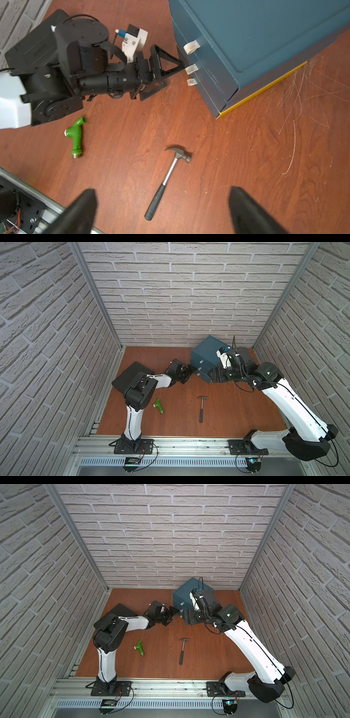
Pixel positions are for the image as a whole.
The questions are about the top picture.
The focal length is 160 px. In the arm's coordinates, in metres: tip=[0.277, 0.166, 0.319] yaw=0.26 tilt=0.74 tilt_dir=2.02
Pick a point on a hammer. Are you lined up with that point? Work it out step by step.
Hammer: pixel (167, 181)
Spot straight below the gripper: (185, 163)
Gap right in the picture ≈ -0.044 m
Gap up in the picture ≈ -0.038 m
Picture right, in the arm's axes = (cos(yaw), sin(yaw)) = (cos(0.26), sin(0.26)) = (0.966, 0.257)
Picture up, in the arm's axes = (-sin(yaw), cos(yaw)) = (-0.257, 0.966)
Move = gap right × picture right + gap up × picture up = -0.044 × (0.966, 0.257) + (-0.038) × (-0.257, 0.966) = (-0.033, -0.048) m
New position = tip + move = (0.277, 0.166) + (-0.033, -0.048) = (0.244, 0.118) m
Length of the move = √((-0.033)² + (-0.048)²) = 0.058 m
Lined up (within 0.02 m)? 0.058 ≥ 0.02, so no
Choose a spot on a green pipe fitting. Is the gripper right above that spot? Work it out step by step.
Green pipe fitting: pixel (76, 137)
Spot straight below the gripper: (185, 163)
Gap right in the picture ≈ -0.295 m
Gap up in the picture ≈ 0.060 m
Picture right, in the arm's axes = (cos(yaw), sin(yaw)) = (cos(0.26), sin(0.26)) = (0.966, 0.257)
Picture up, in the arm's axes = (-sin(yaw), cos(yaw)) = (-0.257, 0.966)
Move = gap right × picture right + gap up × picture up = -0.295 × (0.966, 0.257) + 0.060 × (-0.257, 0.966) = (-0.300, -0.018) m
New position = tip + move = (0.277, 0.166) + (-0.300, -0.018) = (-0.023, 0.148) m
Length of the move = √((-0.300)² + (-0.018)²) = 0.301 m
Lined up (within 0.02 m)? 0.301 ≥ 0.02, so no
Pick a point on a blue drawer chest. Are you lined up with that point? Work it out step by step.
Blue drawer chest: pixel (277, 21)
Spot straight below the gripper: (185, 163)
Gap right in the picture ≈ 0.126 m
Gap up in the picture ≈ 0.168 m
Picture right, in the arm's axes = (cos(yaw), sin(yaw)) = (cos(0.26), sin(0.26)) = (0.966, 0.257)
Picture up, in the arm's axes = (-sin(yaw), cos(yaw)) = (-0.257, 0.966)
Move = gap right × picture right + gap up × picture up = 0.126 × (0.966, 0.257) + 0.168 × (-0.257, 0.966) = (0.079, 0.195) m
New position = tip + move = (0.277, 0.166) + (0.079, 0.195) = (0.356, 0.361) m
Length of the move = √(0.079² + 0.195²) = 0.210 m
Lined up (within 0.02 m)? 0.210 ≥ 0.02, so no
